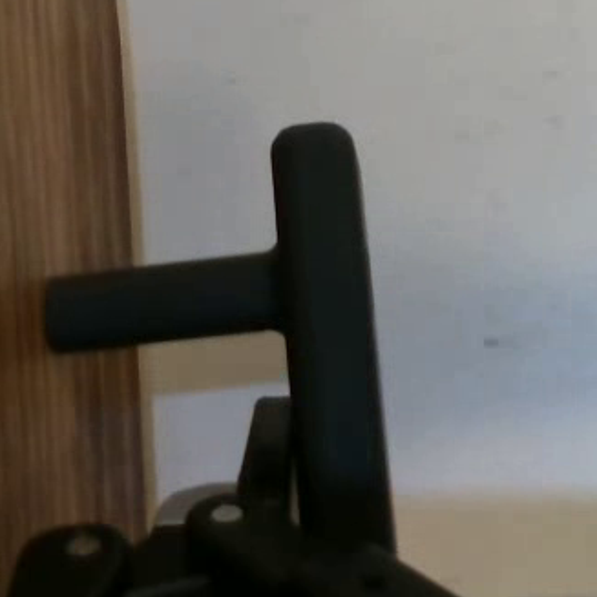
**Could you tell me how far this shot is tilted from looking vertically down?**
14 deg

